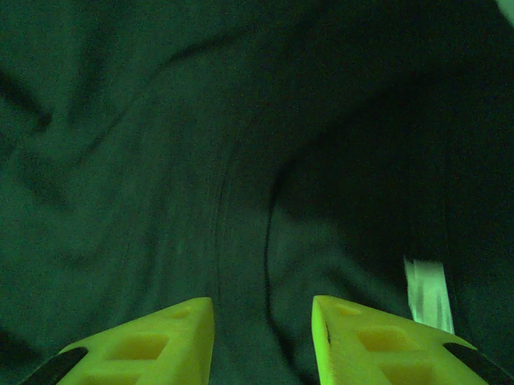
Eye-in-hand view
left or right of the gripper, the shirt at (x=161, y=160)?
Left.

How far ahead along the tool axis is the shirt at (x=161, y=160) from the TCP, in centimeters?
6.5 cm.

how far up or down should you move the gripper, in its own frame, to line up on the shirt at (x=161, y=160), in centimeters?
2.5 cm up.

